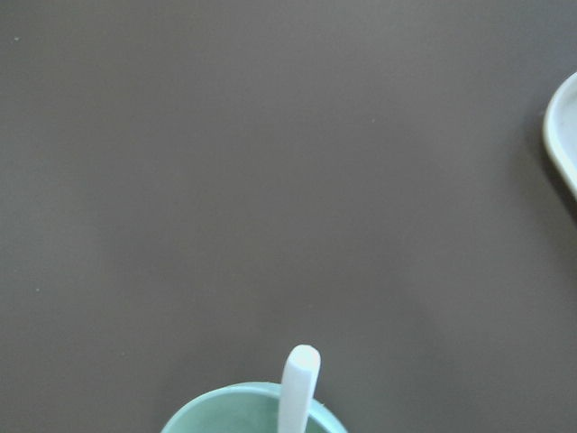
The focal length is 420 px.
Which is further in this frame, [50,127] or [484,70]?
[50,127]

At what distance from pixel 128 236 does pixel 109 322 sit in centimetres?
6.8

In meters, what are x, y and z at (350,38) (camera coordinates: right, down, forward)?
(0.040, -0.117, 0.276)

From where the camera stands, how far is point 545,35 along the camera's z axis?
0.243 meters

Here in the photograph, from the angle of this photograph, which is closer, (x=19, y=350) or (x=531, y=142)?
(x=531, y=142)

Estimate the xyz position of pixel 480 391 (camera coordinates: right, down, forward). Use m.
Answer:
(0.112, 0.104, 0.245)

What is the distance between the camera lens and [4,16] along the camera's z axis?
0.368 metres

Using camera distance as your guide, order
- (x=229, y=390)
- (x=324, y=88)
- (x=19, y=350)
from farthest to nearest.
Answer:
(x=19, y=350) → (x=324, y=88) → (x=229, y=390)

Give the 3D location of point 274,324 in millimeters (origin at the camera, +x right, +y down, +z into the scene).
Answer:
(-10, 74, 283)

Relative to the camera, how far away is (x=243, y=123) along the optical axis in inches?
11.65

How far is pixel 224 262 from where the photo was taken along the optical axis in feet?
0.970

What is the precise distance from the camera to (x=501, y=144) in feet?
0.811

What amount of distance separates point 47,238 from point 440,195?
12.04 inches

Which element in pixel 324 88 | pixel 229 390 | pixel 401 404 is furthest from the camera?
pixel 324 88

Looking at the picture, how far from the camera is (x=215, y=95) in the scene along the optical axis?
0.995ft

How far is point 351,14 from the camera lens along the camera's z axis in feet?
0.909

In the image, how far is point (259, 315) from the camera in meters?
0.286

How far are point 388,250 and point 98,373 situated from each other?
24.0 cm

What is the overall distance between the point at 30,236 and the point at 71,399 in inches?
5.36

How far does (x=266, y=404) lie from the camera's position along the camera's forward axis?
24.4 centimetres

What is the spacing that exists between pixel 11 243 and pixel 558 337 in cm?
40.9

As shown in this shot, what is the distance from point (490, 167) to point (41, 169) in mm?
342

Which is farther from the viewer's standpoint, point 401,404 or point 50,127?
point 50,127
